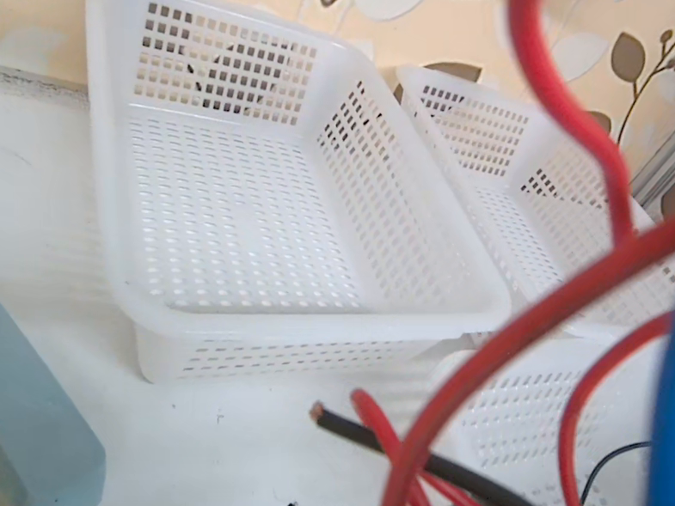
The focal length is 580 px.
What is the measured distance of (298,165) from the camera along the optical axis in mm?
579

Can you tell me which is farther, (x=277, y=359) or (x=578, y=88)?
(x=578, y=88)

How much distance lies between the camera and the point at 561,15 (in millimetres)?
640

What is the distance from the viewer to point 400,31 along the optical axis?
23.80 inches

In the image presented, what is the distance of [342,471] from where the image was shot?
1.246 ft

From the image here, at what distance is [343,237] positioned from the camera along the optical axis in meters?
0.530

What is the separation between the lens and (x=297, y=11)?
1.842 feet

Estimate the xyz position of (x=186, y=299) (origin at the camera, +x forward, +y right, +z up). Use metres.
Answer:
(0.415, -0.105, -0.029)

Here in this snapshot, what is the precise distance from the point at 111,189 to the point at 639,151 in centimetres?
78.6

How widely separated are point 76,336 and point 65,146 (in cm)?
17.6

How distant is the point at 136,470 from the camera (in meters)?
0.331

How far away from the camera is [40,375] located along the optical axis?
0.282m

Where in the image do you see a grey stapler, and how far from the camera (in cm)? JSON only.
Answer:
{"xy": [11, 408], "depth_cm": 26.6}

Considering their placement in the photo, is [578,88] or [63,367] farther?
[578,88]

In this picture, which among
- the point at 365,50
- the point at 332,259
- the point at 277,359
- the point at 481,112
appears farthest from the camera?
the point at 481,112

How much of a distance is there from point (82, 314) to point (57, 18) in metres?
0.279

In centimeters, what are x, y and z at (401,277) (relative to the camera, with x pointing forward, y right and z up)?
(47.5, 5.4, -1.8)

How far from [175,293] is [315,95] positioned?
0.268 metres
